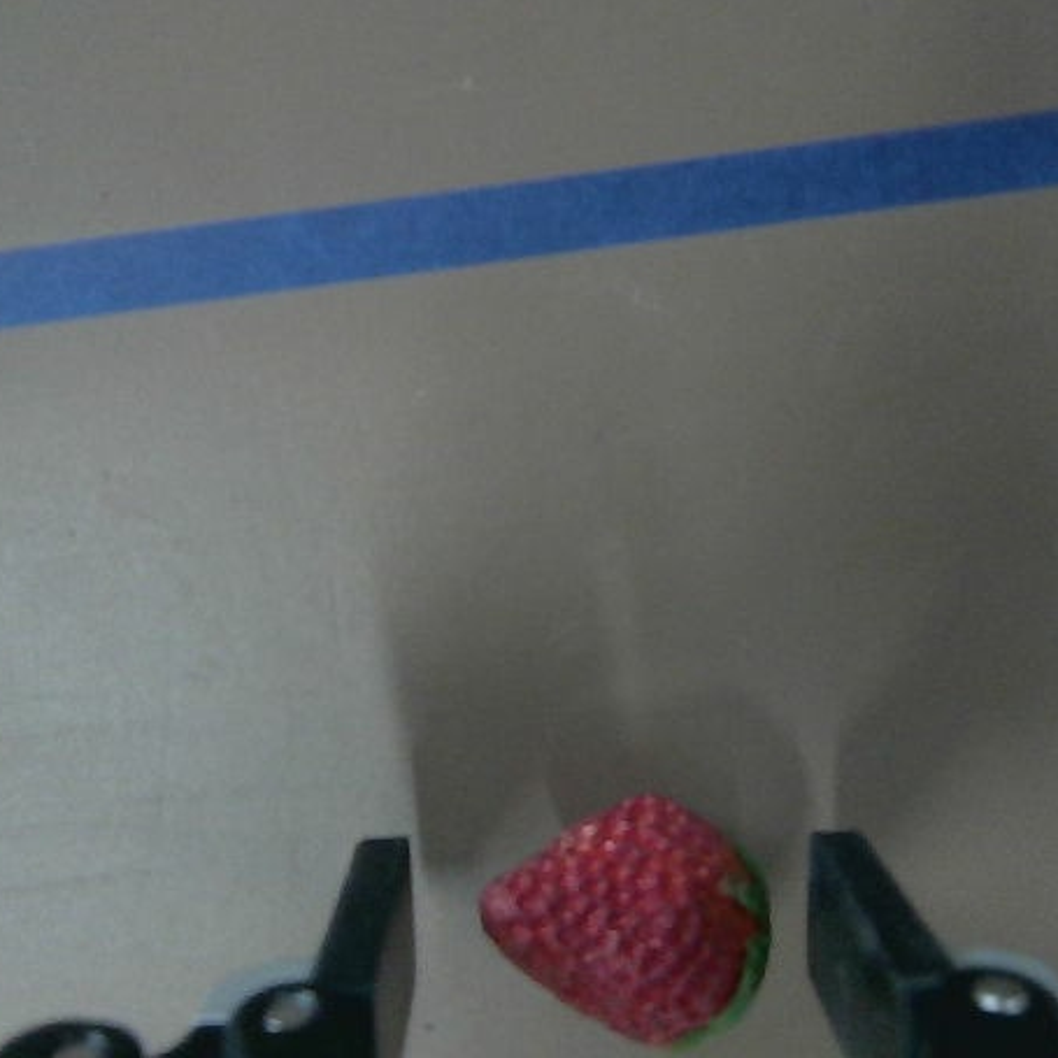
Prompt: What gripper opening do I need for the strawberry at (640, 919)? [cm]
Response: approximately 3.4 cm

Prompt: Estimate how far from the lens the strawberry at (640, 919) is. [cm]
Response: approximately 14.4 cm

